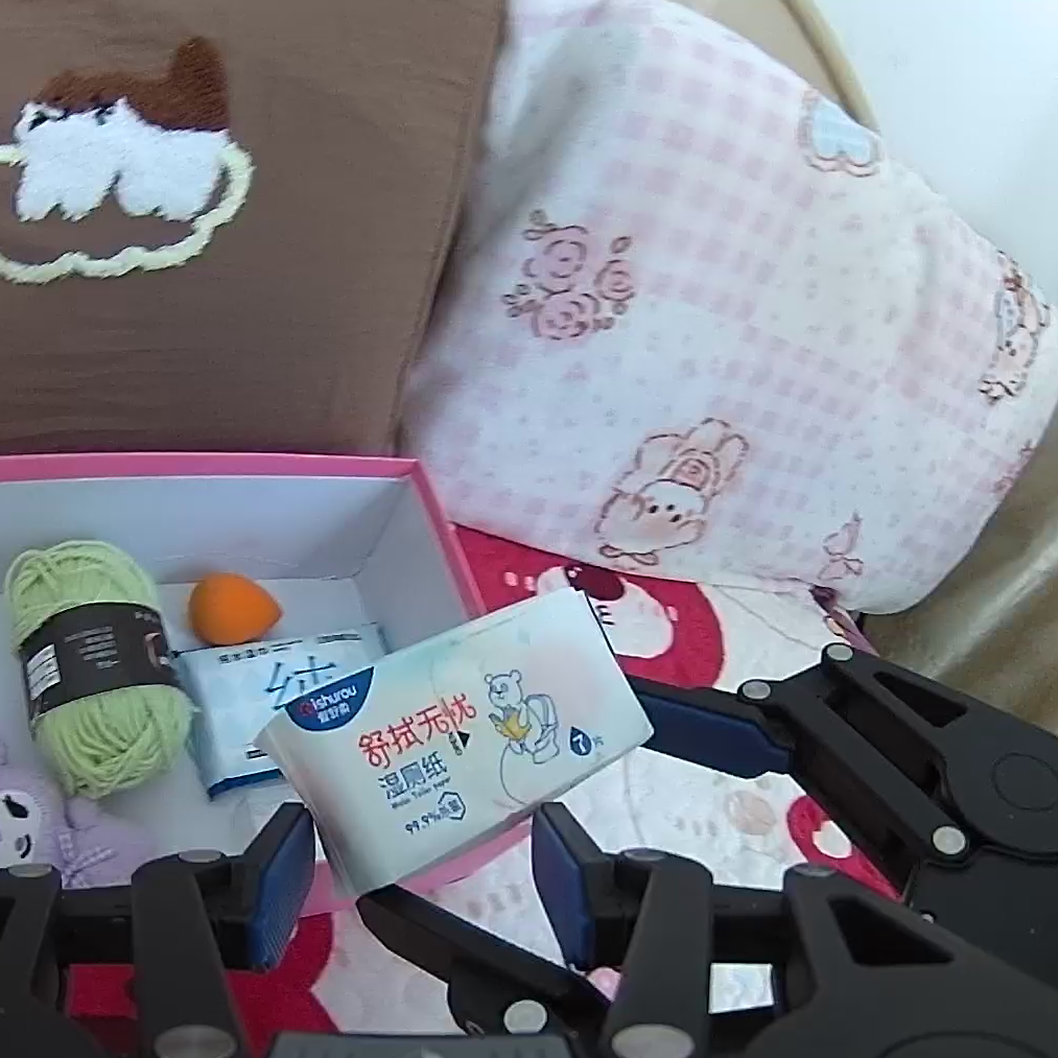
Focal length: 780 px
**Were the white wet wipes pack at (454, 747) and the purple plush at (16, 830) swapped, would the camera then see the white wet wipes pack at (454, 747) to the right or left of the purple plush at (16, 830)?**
left

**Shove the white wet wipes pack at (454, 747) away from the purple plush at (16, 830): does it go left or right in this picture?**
right

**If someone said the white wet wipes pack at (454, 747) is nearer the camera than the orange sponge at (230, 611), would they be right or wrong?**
right

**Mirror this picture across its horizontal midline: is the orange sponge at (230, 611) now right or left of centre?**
left

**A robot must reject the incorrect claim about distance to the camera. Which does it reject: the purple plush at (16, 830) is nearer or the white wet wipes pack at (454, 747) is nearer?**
the purple plush is nearer

